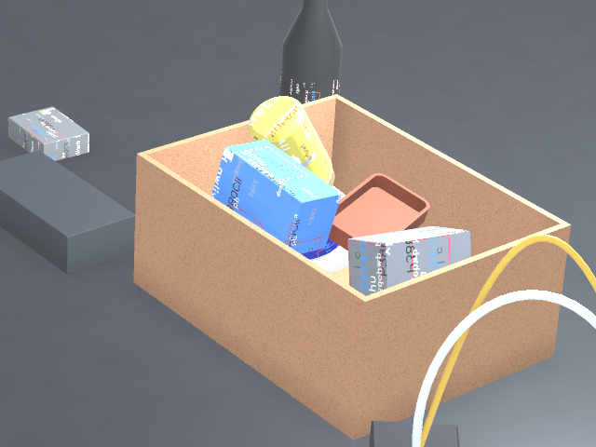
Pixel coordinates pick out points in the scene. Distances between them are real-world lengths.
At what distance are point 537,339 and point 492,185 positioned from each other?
0.595ft

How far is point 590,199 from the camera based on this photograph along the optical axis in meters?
2.797

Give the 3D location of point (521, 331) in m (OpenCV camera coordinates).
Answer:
(0.248, 0.119, 2.390)

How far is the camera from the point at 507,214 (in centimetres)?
243.4

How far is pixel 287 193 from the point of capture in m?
2.345

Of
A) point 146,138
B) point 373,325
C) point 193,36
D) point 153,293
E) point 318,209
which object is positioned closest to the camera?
point 373,325

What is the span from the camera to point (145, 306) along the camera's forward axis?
2.494 meters

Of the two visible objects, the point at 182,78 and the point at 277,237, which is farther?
the point at 182,78

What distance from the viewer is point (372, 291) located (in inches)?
91.85

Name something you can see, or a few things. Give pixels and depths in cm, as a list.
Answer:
- tray (377, 209): 246.9 cm

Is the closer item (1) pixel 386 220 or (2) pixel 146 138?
(1) pixel 386 220

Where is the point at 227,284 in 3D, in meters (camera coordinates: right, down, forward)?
(-0.078, 0.068, 2.386)

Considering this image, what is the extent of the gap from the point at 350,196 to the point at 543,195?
43.8cm

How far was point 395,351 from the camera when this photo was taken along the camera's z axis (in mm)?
2260

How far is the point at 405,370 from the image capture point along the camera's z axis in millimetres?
2285

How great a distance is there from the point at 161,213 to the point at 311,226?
0.191 metres

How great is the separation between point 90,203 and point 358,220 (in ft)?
1.165

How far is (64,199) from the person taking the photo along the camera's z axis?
8.545 feet
